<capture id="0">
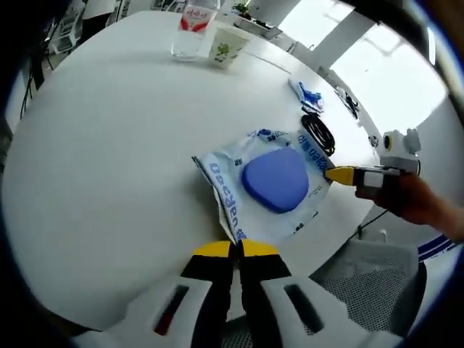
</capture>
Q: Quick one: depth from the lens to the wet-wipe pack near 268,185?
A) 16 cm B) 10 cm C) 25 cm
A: A
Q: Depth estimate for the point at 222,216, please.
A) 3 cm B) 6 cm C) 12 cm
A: C
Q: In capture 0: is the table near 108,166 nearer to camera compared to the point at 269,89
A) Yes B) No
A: A
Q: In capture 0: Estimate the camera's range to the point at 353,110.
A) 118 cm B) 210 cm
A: A
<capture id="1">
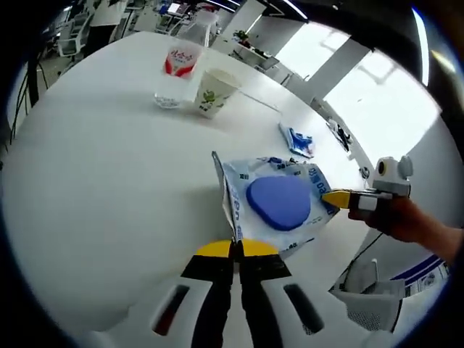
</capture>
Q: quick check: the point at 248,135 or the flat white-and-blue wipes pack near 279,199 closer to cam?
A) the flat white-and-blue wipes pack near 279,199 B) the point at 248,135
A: A
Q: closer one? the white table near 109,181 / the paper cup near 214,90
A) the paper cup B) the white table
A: B
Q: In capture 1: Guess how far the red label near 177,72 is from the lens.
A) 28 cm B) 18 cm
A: B
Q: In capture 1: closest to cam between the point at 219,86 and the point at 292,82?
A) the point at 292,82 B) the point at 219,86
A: B
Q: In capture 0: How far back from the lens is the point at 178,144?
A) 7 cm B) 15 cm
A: B
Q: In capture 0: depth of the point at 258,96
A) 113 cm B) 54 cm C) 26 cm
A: C
